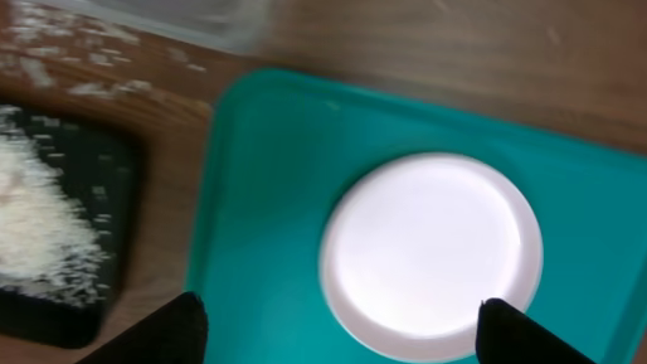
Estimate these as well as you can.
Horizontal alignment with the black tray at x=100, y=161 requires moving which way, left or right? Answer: left
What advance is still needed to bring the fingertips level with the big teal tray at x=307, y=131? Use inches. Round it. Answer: ~10 inches
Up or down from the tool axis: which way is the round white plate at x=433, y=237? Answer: down
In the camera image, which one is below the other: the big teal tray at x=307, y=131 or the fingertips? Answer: the fingertips
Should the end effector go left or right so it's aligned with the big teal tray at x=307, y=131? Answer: left
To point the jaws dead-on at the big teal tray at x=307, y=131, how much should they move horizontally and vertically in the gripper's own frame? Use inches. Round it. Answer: 1 inch left, 2 inches down
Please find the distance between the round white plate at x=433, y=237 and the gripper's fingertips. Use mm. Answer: ~273 millimeters
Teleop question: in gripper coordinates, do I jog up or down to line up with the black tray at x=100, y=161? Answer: down
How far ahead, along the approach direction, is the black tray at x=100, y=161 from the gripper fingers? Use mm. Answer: ~233 millimeters
